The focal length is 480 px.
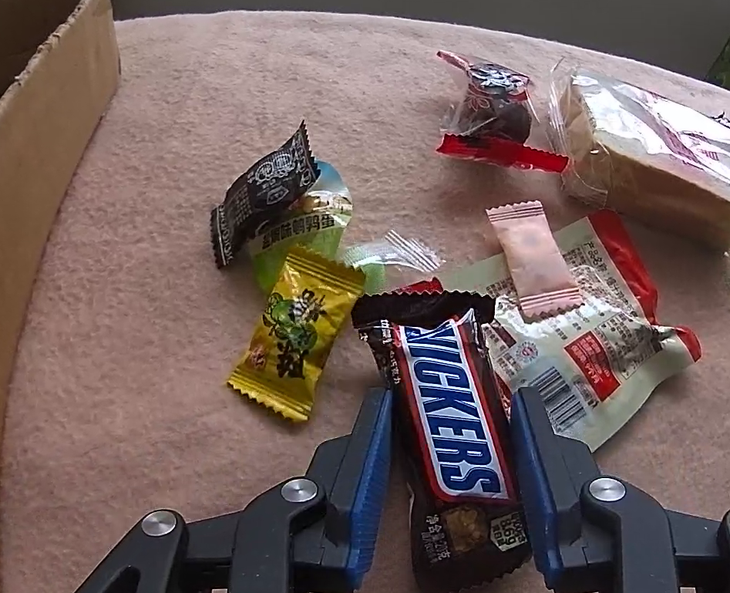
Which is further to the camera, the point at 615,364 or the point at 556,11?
the point at 556,11

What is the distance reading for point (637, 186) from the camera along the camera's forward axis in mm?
167

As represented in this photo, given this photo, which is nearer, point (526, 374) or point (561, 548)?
point (561, 548)

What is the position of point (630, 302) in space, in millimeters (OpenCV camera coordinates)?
(96, 3, 154)

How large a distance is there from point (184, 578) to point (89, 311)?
105 millimetres

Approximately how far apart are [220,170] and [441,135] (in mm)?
98

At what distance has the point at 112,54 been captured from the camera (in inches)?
7.33

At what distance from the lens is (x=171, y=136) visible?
0.187 meters

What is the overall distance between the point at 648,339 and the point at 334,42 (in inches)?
8.59

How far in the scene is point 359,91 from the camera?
214mm

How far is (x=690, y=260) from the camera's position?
7.02 inches

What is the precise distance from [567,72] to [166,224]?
0.244 meters

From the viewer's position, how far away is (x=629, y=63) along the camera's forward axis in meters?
0.276

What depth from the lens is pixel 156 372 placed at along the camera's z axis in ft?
0.435

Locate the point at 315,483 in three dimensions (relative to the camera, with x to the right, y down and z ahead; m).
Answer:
(-0.010, 0.034, 0.083)

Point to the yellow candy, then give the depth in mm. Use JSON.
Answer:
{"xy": [297, 341], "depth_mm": 130}

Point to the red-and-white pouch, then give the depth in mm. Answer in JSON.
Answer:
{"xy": [584, 351], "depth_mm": 134}

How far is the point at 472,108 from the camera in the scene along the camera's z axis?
0.592 feet

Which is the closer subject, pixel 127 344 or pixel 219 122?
pixel 127 344
